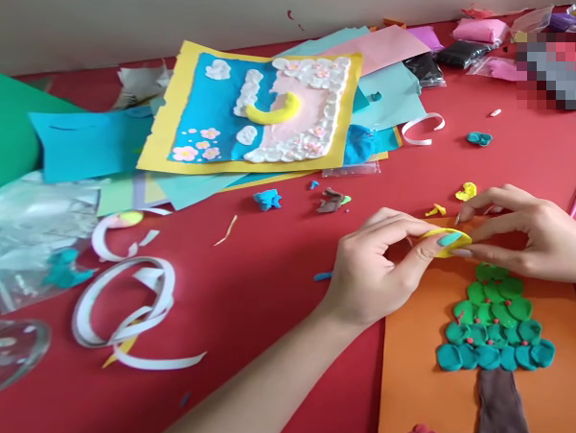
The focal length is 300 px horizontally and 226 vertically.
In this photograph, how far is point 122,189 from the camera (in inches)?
18.90

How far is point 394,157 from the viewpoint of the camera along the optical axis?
0.315m

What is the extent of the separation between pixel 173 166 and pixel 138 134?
0.108 metres

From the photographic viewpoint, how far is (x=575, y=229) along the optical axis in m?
0.150

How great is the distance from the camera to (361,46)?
0.396 meters

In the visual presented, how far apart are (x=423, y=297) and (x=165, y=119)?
37.1cm

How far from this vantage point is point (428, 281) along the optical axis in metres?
0.246

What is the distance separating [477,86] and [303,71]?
21.9 cm

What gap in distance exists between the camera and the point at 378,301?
0.215m

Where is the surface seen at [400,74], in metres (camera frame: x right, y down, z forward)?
(0.113, -0.229, 0.345)

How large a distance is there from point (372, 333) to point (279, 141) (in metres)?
0.276

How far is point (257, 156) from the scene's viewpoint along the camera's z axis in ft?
1.308

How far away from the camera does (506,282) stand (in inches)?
8.11

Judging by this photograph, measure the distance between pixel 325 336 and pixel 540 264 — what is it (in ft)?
0.501

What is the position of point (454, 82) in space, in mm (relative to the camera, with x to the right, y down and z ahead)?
(175, -215, 315)

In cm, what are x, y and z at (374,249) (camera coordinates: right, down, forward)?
(5.1, 3.2, 21.6)

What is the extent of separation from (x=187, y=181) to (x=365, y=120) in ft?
0.712

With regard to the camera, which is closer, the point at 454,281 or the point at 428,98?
the point at 454,281

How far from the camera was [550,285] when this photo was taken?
7.37 inches
